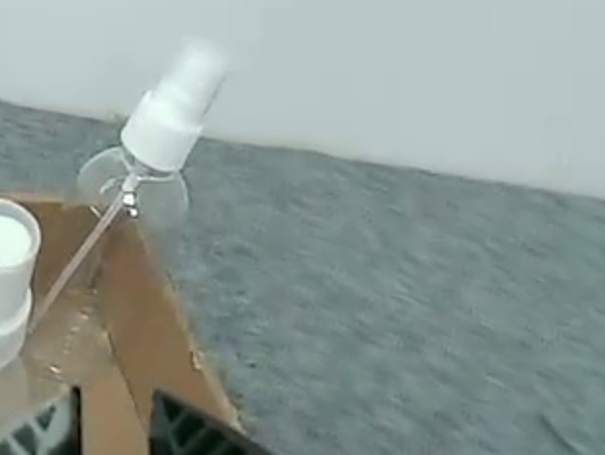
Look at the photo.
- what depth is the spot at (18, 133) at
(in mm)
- Depth: 520 mm.
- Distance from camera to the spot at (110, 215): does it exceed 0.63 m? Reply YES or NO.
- NO
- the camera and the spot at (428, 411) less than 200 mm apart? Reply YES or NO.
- NO
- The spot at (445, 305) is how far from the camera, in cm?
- Close to 57.7 cm.
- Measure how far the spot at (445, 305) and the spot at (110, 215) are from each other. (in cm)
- I get 28.5 cm.
